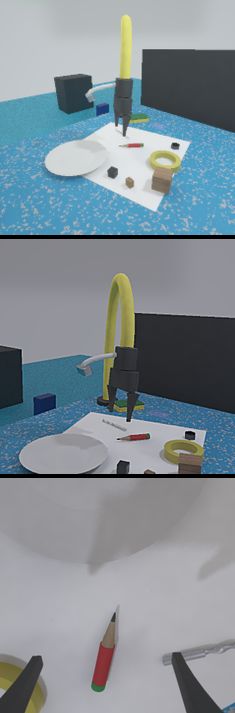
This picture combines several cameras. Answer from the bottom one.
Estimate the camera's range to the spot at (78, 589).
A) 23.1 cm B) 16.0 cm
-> A
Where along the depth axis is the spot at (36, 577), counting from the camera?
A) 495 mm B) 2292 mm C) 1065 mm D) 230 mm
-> D
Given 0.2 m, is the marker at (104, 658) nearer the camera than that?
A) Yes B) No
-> B
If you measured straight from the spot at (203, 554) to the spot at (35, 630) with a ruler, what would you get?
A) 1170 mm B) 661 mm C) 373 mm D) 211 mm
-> D
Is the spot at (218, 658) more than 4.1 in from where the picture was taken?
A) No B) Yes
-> B
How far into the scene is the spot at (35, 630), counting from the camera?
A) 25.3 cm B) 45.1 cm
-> A
